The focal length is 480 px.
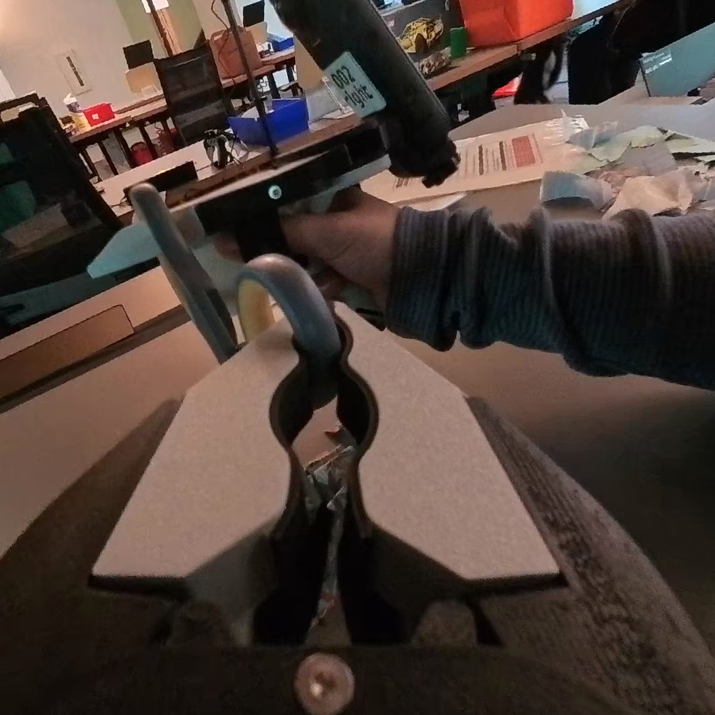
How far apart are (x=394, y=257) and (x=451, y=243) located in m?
0.028

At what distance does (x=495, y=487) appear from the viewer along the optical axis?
79mm

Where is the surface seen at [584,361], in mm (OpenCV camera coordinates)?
(109, 2, 242)

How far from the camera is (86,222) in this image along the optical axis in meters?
1.139

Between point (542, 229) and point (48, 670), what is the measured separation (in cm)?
23.6

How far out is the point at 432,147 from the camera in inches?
9.81

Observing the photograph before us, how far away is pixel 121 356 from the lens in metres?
0.456

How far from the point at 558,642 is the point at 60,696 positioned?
0.186 feet

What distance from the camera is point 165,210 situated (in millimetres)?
169

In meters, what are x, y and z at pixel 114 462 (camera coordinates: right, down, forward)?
(-0.041, 0.018, 0.079)

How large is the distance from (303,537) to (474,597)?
0.200m

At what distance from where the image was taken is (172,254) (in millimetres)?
176

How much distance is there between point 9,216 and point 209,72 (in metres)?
3.100

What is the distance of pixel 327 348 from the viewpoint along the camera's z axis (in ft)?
0.372

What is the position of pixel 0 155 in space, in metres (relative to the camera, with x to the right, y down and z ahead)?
(-0.753, -0.425, 0.969)

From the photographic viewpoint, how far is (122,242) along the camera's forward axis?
221mm

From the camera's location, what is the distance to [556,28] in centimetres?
216.3

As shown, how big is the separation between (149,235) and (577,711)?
22.6 centimetres
